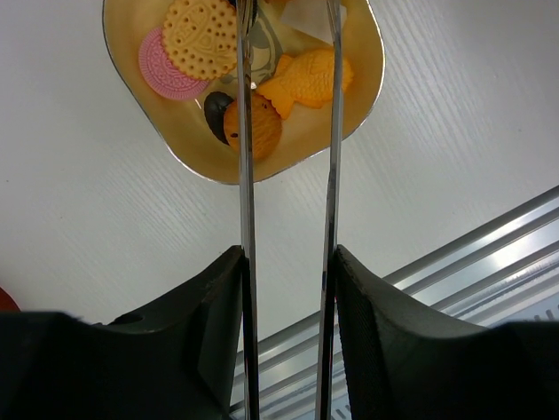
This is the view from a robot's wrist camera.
Point 468,62 sits 23.0 centimeters from the camera.
Point 309,209 sits 27.1 centimeters from the camera.
Point 88,23 sits 22.1 centimeters from the camera.
Point 7,238 sits 28.0 centimeters from the camera.
